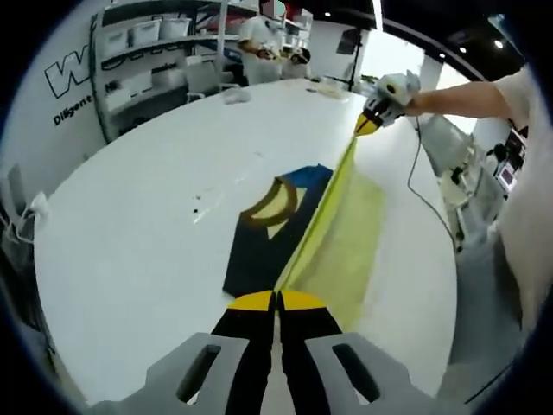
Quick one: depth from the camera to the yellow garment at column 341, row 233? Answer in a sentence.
The distance between the lens and the yellow garment at column 341, row 233 is 313 millimeters.
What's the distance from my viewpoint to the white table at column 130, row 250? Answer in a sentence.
The picture puts the white table at column 130, row 250 at a depth of 231 millimeters.
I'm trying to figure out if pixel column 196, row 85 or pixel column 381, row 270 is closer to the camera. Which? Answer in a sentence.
Looking at pixel column 196, row 85 and pixel column 381, row 270, the camera sits closer to pixel column 381, row 270.
